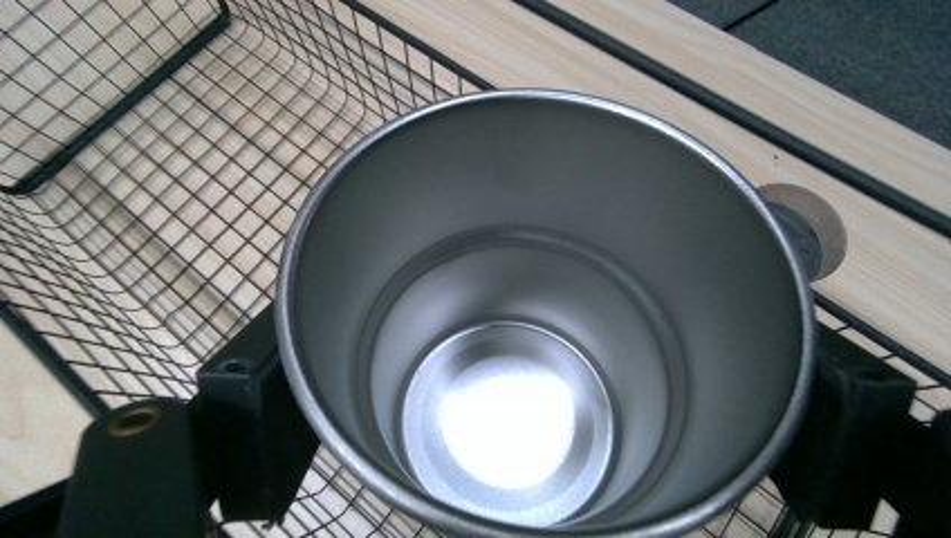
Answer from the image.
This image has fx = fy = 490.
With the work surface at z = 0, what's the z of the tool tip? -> approx. 0.101 metres
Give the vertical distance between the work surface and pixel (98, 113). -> approx. 0.000 metres
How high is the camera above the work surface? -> approx. 0.209 metres
